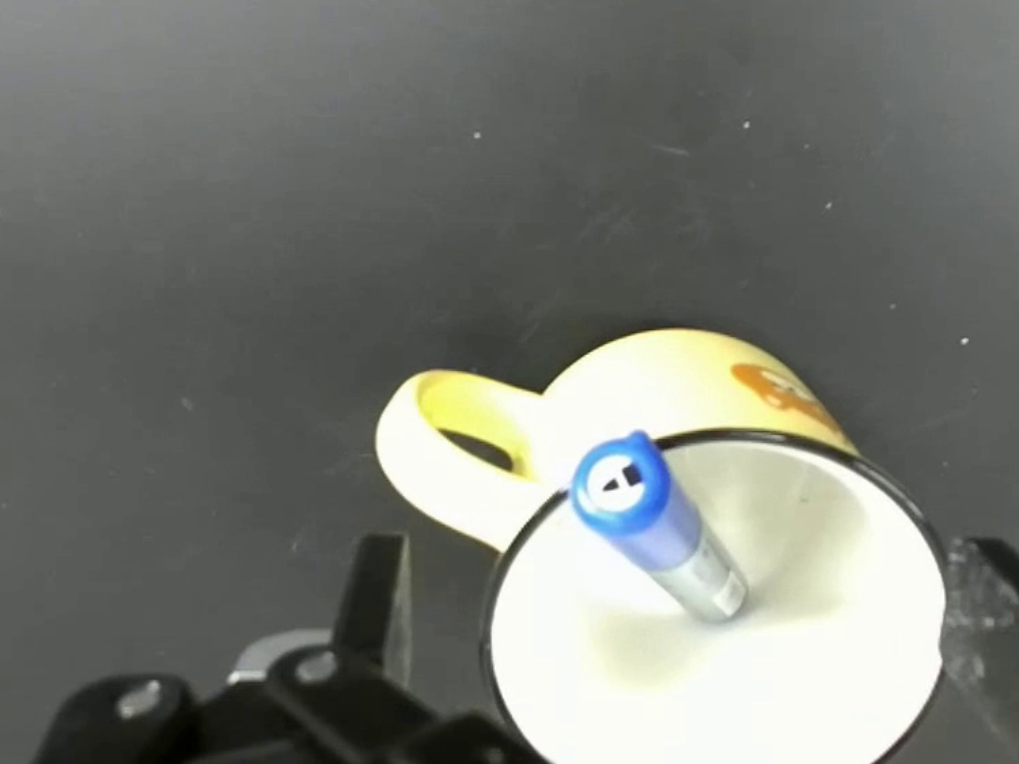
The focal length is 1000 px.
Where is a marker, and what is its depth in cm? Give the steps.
Location: (648, 519)
Opposite edges: (624, 557), (698, 510)
Size in the image = sqrt((698 - 624)^2 + (557 - 510)^2) = 88 px
True size ≈ 1.6 cm
Distance from the camera = focal length * true size / size in the image = 1000 * 1.6 / 88 = 18.2 cm
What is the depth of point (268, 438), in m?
0.28
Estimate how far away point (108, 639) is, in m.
0.32
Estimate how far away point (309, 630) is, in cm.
31.2
